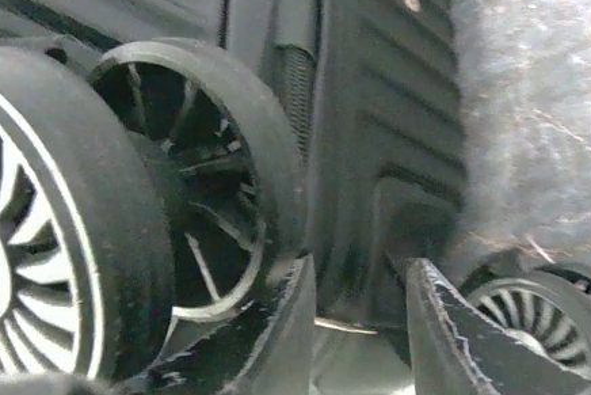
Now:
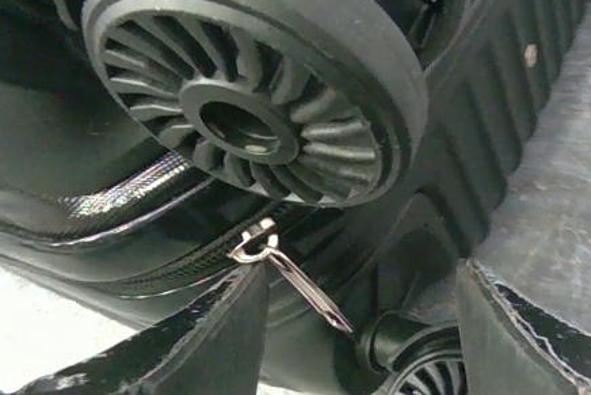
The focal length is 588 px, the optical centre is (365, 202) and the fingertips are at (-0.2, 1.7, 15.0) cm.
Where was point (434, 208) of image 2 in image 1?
[403, 181]
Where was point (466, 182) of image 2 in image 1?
[420, 144]
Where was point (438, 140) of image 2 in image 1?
[371, 127]
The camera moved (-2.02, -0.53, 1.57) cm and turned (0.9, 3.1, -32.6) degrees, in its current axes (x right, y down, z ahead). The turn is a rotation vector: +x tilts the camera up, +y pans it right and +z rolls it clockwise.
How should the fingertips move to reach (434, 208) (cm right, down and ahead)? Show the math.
Match in image 1: (403, 181)
Lens distortion: small
Corrected for the turn = (403, 181) rotated by (-0.9, -3.1, 32.6) degrees = (376, 205)
Shift in x = 376 − 434 = -58 px
Pixels from centre = 376 − 365 = 11 px
Depth = (focal length × move right − pixels from centre × move ahead) / shift = (588 × (-2.02) − 11 × 1.57) / (-58) = (-1187.76 − 17.27) / (-58) = -1205.03 / (-58) = 20.8 cm
Right of the camera = (x − centre x) × depth / focal length = (434 − 365) × 20.8 / 588 = 2.4 cm
Down from the camera = (y − centre y) × depth / focal length = (208 − 202) × 20.8 / 588 = 0.2 cm
From the fingertips = (right, down, depth) − fingertips = (2.4, 0.2, 20.8) − (-0.2, 1.7, 15.0) = (2.6, -1.5, 5.8) cm
Between the fingers? no
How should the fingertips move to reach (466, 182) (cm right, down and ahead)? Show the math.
Match in image 1: (420, 144)
Lens distortion: small
Corrected for the turn = (420, 144) rotated by (-0.9, -3.1, 32.6) degrees = (410, 183)
Shift in x = 410 − 466 = -56 px
Pixels from centre = 410 − 365 = 45 px
Depth = (focal length × move right − pixels from centre × move ahead) / shift = (588 × (-2.02) − 45 × 1.57) / (-56) = (-1187.76 − 70.65) / (-56) = -1258.41 / (-56) = 22.5 cm
Right of the camera = (x − centre x) × depth / focal length = (466 − 365) × 22.5 / 588 = 3.9 cm
Down from the camera = (y − centre y) × depth / focal length = (182 − 202) × 22.5 / 588 = -0.8 cm
From the fingertips = (right, down, depth) − fingertips = (3.9, -0.8, 22.5) − (-0.2, 1.7, 15.0) = (4.1, -2.5, 7.5) cm
Between the fingers? no
